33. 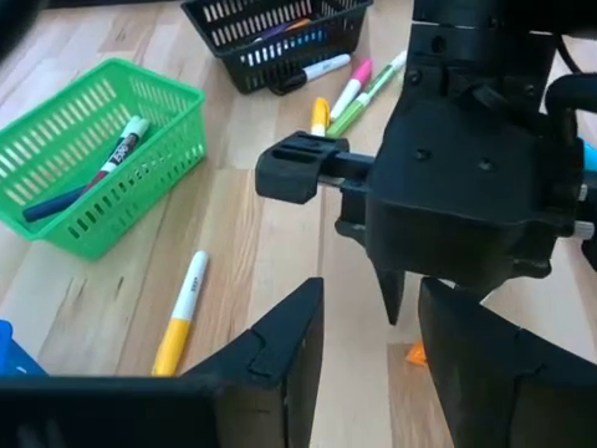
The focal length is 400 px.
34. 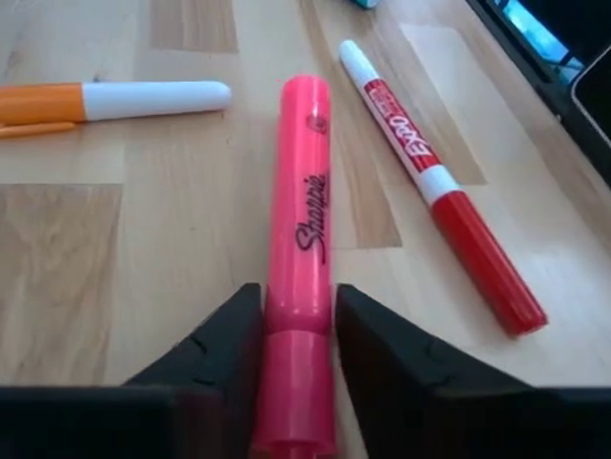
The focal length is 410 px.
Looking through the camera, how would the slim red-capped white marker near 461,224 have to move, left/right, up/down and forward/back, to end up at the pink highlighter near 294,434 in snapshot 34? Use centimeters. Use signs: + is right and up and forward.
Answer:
(-5.6, -4.3, -4.5)
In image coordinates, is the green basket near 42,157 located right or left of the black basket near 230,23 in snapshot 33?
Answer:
left
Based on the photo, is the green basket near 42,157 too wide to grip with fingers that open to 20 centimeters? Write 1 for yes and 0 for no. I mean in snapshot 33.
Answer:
0
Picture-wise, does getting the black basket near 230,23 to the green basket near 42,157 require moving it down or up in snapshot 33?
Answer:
down
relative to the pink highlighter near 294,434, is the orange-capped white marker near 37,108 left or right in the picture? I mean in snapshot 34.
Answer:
left
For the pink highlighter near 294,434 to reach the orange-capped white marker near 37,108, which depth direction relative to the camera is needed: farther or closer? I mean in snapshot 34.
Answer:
farther
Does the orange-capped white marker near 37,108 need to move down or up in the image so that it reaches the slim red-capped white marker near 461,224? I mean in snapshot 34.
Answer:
down
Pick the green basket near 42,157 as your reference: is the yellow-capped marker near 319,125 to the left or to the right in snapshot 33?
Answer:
right
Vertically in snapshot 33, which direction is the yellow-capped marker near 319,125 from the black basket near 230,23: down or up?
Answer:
down
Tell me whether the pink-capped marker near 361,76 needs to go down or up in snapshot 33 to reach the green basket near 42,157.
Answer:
down
